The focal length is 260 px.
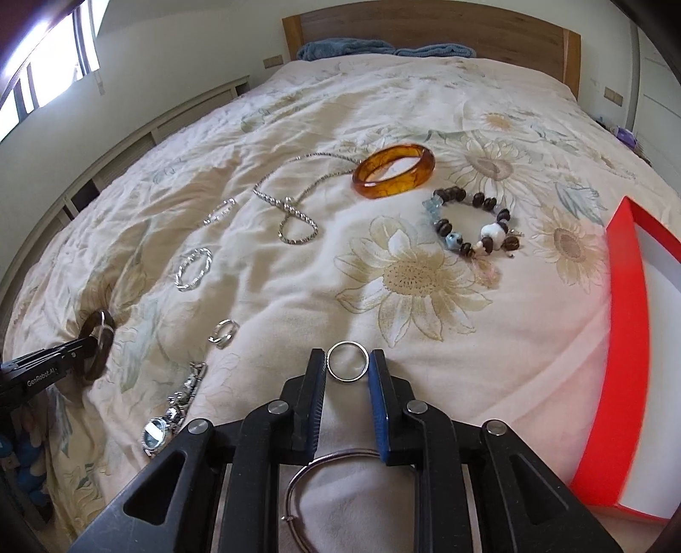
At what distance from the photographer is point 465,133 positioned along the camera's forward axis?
25.1 centimetres

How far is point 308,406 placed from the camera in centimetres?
7.6

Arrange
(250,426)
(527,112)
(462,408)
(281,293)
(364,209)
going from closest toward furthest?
1. (250,426)
2. (462,408)
3. (281,293)
4. (364,209)
5. (527,112)

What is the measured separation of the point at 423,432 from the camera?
63 mm

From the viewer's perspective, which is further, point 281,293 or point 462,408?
point 281,293

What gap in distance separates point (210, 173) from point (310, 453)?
294mm

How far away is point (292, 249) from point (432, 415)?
0.463 feet

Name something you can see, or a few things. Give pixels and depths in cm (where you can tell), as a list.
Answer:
- wooden headboard [425,29]
- silver ring [347,362]
- sunflower quilt [382,106]: 35.6 cm
- red box [625,340]

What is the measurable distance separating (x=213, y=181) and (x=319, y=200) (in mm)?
138

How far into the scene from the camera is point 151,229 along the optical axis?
20.5 centimetres

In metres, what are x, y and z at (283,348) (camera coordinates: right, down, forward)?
(-0.032, 0.030, 0.128)

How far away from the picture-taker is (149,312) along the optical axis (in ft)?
0.523

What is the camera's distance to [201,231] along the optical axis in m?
0.212

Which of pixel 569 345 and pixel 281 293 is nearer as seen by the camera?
pixel 569 345

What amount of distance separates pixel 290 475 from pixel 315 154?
0.935 feet

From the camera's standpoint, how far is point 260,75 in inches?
56.87

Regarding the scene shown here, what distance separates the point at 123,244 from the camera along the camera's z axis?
7.57 inches

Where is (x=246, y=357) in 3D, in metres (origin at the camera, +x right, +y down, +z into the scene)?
(-0.052, 0.035, 0.127)
